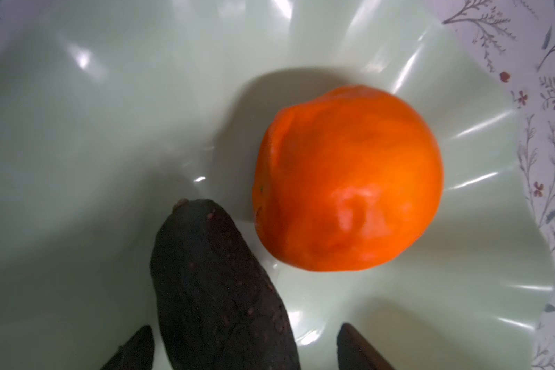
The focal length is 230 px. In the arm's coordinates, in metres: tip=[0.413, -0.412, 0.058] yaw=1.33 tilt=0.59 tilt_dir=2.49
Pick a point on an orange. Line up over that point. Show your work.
Orange: at (350, 174)
Spot straight below the gripper: (243, 339)
Offset right in the picture ≈ 0.026 m
Offset up in the picture ≈ 0.058 m
Picture right, in the arm's axes = (cos(yaw), sin(yaw)) = (cos(1.33), sin(1.33)) = (0.238, 0.971)
Picture up, in the arm's axes = (-sin(yaw), cos(yaw)) = (-0.971, 0.238)
Move = offset right × picture right + offset up × picture up = 0.026 × (0.238, 0.971) + 0.058 × (-0.971, 0.238) = (-0.050, 0.039) m
Goal = tip + move = (0.413, -0.412) + (-0.050, 0.039) = (0.363, -0.373) m
Length of the move = √((-0.050)² + 0.039²) = 0.063 m
Lined up already (within 0.02 m)? 0.063 ≥ 0.02, so no
